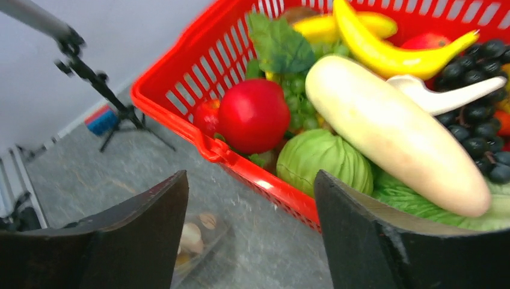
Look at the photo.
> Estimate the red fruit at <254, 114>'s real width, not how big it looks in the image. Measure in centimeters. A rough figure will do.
8 centimeters
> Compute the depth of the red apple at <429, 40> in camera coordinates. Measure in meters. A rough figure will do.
0.30 meters
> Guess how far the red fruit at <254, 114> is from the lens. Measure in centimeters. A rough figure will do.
26 centimeters
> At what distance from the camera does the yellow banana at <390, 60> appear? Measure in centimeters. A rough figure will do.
29 centimeters
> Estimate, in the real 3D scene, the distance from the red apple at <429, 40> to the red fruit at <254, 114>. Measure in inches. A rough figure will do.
9 inches
